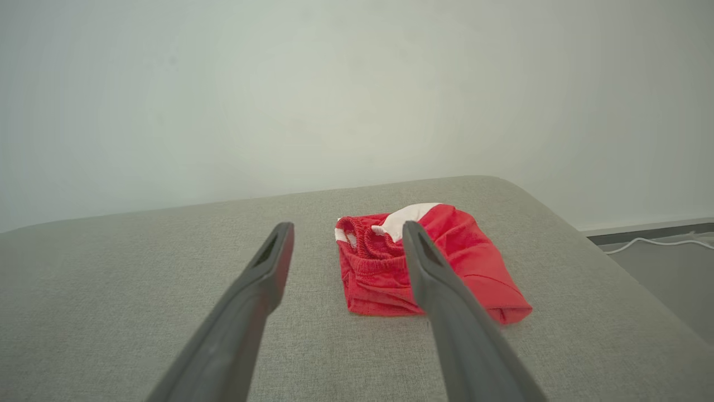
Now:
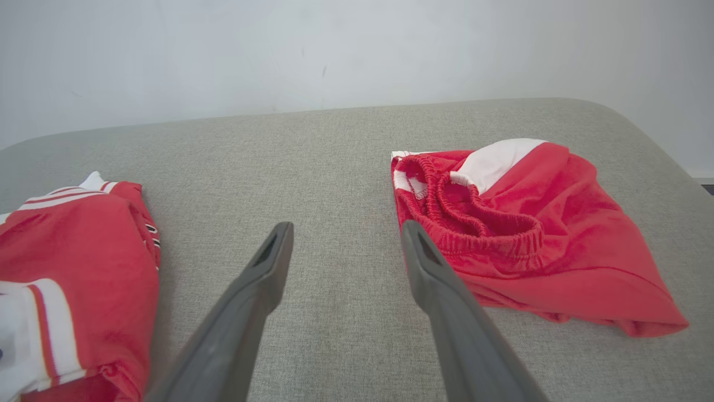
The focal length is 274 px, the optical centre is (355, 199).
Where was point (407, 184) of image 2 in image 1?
[344, 237]
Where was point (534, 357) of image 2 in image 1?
[434, 346]
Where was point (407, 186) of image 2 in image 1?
[344, 239]
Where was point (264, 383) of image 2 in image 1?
hidden
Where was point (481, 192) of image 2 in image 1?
[396, 239]
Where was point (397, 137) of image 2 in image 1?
[344, 209]
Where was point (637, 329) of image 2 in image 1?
[503, 318]
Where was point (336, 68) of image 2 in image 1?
[301, 163]
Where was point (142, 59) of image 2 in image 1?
[138, 159]
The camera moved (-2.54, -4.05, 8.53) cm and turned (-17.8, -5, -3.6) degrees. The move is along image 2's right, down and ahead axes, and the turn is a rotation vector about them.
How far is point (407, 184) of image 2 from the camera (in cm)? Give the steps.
Match in image 1: (344, 237)
Lens distortion: small
With the camera's turn undone = (344, 237) rotated by (17.8, 5, 3.6) degrees = (368, 151)
Parallax in x = 368 - 407 = -39 px
Pixels from centre = 368 - 355 = 13 px
Depth = (focal length * move right - pixels from centre * move ahead) / parallax = (274 * (-2.54) - 13 * 8.53) / (-39) = (-695.96 - 110.89) / (-39) = -806.85 / (-39) = 20.7 cm
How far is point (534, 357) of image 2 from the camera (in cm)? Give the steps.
Match in image 1: (434, 346)
Lens distortion: small
With the camera's turn undone = (434, 346) rotated by (17.8, 5, 3.6) degrees = (444, 256)
Parallax in y = 256 - 357 = -101 px
Pixels from centre = 256 - 199 = 57 px
Depth = (focal length * move down - pixels from centre * move ahead) / parallax = (274 * (-4.05) - 57 * 8.53) / (-101) = (-1109.7 - 486.21) / (-101) = -1595.91 / (-101) = 15.8 cm
